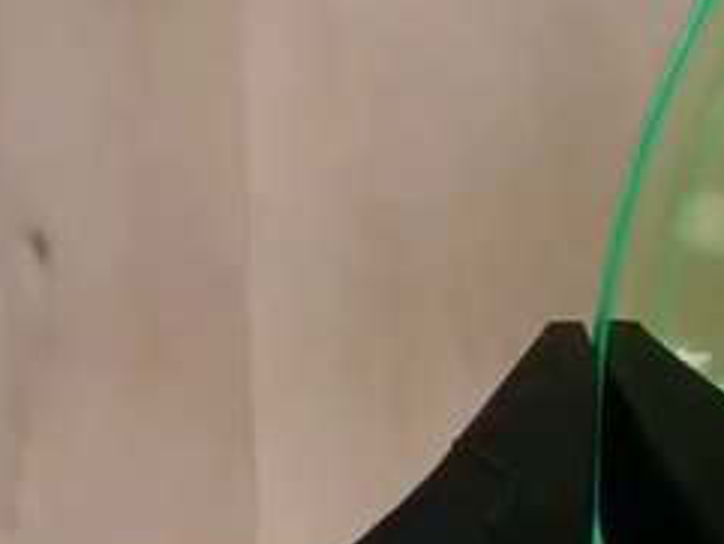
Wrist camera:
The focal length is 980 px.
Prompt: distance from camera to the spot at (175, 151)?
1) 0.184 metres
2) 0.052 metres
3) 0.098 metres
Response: 1

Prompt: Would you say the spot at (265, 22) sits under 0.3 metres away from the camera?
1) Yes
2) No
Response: 1

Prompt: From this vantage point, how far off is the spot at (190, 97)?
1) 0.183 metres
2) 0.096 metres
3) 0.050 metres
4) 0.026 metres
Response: 1

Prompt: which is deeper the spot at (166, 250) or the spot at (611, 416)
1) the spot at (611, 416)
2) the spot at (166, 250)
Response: 2

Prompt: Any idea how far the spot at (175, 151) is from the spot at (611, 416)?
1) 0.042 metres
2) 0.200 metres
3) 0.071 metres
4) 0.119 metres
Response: 4

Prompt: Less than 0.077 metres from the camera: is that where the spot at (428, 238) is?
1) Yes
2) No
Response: 2

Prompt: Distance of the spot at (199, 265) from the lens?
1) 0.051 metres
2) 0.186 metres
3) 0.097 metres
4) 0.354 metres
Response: 2

